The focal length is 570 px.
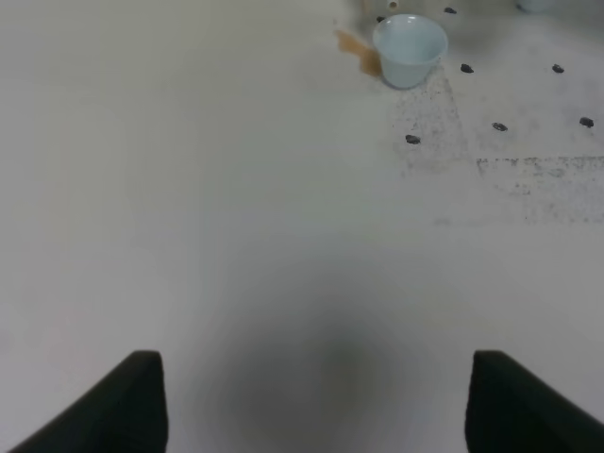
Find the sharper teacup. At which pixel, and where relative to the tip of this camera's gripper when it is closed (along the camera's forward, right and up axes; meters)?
(408, 49), offset (0.350, 0.080, 0.178)

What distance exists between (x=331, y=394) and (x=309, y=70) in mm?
278

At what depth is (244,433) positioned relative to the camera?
0.319m

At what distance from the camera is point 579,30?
52.6 cm

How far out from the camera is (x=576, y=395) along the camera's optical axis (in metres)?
0.338

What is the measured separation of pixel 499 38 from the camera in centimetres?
51.7

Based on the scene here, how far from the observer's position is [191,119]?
1.478ft

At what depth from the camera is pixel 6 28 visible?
19.76 inches

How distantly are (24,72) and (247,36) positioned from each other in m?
0.187

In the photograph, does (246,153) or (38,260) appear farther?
(246,153)

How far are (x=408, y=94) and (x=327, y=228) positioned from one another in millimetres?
151

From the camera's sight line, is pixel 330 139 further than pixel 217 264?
Yes

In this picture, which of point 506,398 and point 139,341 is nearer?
point 506,398

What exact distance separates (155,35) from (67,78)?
3.36 inches

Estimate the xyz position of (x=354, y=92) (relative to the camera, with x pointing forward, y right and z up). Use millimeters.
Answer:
(474, 39, 114)

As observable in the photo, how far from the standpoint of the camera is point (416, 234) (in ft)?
1.304

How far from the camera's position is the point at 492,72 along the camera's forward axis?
49.1 cm

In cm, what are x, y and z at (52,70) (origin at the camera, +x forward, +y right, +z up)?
(47.5, -20.9, 13.1)
